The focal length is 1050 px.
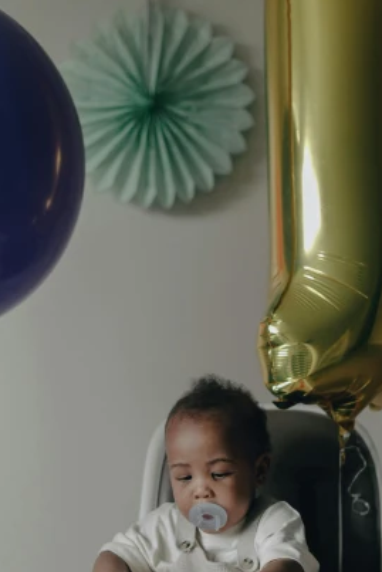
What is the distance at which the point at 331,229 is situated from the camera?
123 cm

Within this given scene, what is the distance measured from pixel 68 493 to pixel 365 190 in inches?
36.2

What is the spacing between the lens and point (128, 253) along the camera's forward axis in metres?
1.91

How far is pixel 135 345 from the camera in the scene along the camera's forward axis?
6.25ft

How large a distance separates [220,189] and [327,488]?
2.06 ft

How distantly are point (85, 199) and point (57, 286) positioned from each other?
165 mm

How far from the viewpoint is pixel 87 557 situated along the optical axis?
1.89 meters

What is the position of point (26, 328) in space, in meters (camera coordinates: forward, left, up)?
(1.92, 0.30, -0.08)

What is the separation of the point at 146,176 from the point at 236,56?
0.27 m

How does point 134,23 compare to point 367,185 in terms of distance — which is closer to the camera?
point 367,185

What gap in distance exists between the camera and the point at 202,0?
193 centimetres

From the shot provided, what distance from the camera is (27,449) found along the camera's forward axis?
1.90 meters

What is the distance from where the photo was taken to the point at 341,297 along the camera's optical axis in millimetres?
1200

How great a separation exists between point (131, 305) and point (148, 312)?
34mm

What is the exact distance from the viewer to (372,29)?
129 cm

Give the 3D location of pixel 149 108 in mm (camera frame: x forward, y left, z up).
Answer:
(1857, 71, 306)

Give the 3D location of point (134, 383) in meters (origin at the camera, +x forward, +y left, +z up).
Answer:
(1.90, 0.10, -0.18)

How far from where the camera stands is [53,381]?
6.27 feet

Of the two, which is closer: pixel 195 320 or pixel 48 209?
pixel 48 209

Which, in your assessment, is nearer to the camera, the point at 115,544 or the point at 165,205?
the point at 115,544

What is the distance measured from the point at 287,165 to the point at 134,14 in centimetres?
74
